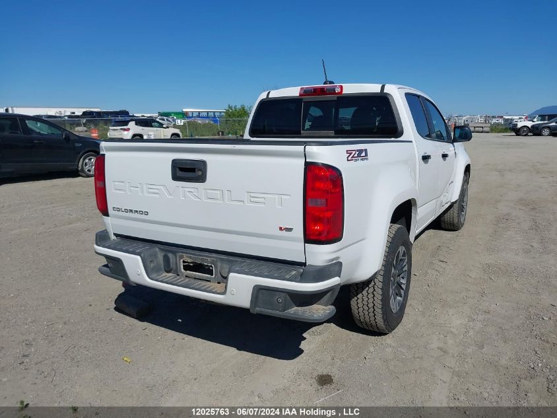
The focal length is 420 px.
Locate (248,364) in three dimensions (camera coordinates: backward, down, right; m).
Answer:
(-3.05, 1.13, -0.22)

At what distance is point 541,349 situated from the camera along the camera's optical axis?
3.14 metres

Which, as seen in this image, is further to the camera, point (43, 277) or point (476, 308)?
point (43, 277)

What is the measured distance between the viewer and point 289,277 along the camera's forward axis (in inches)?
99.4

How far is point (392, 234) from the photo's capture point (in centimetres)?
325

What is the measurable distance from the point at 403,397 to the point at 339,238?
1110 millimetres

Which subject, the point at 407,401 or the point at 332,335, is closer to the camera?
the point at 407,401

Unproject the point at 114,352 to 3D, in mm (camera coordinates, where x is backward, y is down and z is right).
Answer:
(-3220, 1095, -1254)

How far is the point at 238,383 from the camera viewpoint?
2.83 metres

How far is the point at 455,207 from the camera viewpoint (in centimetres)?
609

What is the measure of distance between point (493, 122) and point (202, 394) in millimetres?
57002

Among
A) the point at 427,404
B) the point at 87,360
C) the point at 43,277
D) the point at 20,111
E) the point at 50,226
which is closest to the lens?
the point at 427,404

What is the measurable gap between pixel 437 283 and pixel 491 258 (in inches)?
46.4

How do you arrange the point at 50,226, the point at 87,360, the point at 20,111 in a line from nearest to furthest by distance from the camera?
1. the point at 87,360
2. the point at 50,226
3. the point at 20,111

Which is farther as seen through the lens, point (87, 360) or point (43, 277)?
point (43, 277)

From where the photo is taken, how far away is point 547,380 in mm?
2788

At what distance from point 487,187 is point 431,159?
6.65m

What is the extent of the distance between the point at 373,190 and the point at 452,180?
3.08m

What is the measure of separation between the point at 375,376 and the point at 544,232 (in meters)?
4.60

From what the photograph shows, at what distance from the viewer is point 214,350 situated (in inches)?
128

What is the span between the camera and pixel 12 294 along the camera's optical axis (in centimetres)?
423

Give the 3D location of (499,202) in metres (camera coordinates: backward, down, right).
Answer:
(-8.32, -0.13, 4.38)

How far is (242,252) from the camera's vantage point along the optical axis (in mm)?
2768
